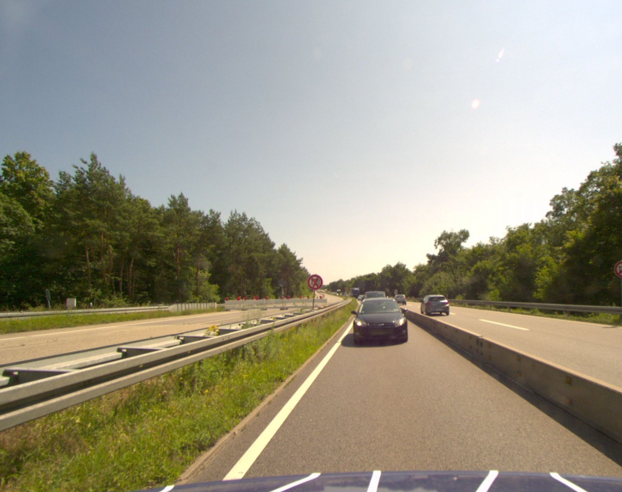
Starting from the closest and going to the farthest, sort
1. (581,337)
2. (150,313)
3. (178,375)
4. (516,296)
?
1. (178,375)
2. (581,337)
3. (150,313)
4. (516,296)

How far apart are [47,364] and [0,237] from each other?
4401cm

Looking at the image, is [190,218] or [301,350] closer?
[301,350]

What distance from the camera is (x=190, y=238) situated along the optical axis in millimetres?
54877

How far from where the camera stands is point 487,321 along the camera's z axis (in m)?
17.0

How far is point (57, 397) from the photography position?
310 cm

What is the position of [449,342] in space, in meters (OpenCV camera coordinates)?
(4.41, 2.99, 10.00)

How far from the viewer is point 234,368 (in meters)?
6.62

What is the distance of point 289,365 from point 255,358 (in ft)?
2.33

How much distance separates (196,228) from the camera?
1989 inches

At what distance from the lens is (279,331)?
31.3 ft

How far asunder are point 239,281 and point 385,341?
55.2m

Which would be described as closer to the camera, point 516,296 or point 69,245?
point 516,296

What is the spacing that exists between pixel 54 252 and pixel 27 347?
29.5m

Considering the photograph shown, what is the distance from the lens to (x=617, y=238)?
74.6 ft

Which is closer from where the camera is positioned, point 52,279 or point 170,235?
point 52,279

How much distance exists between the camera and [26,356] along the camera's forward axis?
32.0 ft

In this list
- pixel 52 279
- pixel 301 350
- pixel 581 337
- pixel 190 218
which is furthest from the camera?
pixel 190 218

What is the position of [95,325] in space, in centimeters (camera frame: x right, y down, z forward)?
(-1096, 435, 2024)

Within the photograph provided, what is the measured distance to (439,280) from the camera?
62.6 metres

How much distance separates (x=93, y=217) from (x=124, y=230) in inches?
112

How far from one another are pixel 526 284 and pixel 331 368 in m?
31.4

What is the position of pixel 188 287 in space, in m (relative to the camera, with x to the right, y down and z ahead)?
(-15.68, 5.91, 49.97)
